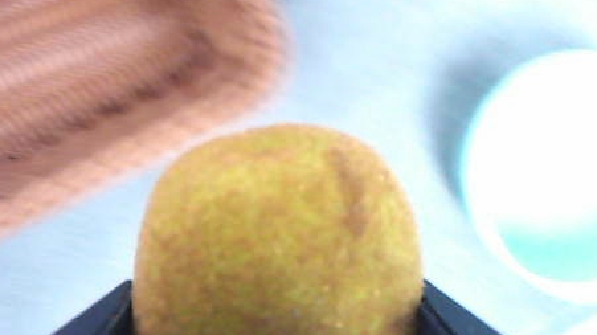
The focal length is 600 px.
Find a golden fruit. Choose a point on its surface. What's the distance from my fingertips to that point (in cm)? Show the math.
Where the fingertips would meet: pixel (280, 294), depth: about 12.3 cm
Golden fruit: pixel (278, 290), depth: about 9.5 cm
Ahead = object depth - fingertip depth = 9.5 - 12.3 = -2.8 cm
Right of the fingertips: about 0.0 cm
Down from the fingertips: about -0.8 cm
Total distance = sqrt(ahead^2 + right^2 + down^2) = sqrt((-2.8)^2 + 0.0^2 + (-0.8)^2) = 2.9 cm
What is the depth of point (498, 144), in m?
0.351
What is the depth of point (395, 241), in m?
0.102
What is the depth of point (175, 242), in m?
0.099
